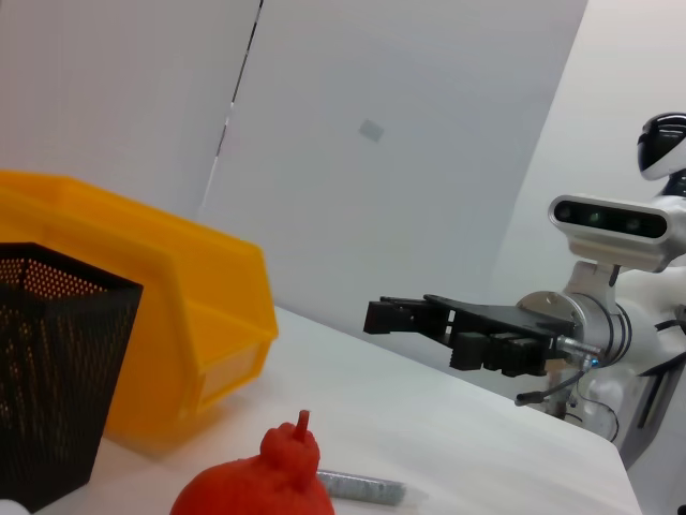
Q: The spot at (638, 93) is how far from the camera?
A. 1.433 metres
B. 2.260 metres
C. 3.565 metres
D. 5.622 metres
A: B
Q: which one closer to camera, the spot at (112, 88) or the spot at (235, 246)?
A. the spot at (112, 88)
B. the spot at (235, 246)
A: B
Q: How far apart are the spot at (112, 88) and the spot at (333, 18) in real space, point to point?
A. 0.488 metres
B. 0.320 metres
C. 0.210 metres
D. 0.744 metres
A: B
Q: Checking: how far is the spot at (333, 18) from my camera right now?
A. 0.277 metres
B. 0.840 metres
C. 0.482 metres
D. 1.464 metres
A: B
Q: Which of the two, the spot at (326, 364) or the spot at (106, 342), is further from the camera?
A. the spot at (106, 342)
B. the spot at (326, 364)
A: B
Q: How far is the spot at (205, 268) from where the picture was taken?
A. 0.505 metres
B. 0.872 metres
A: A
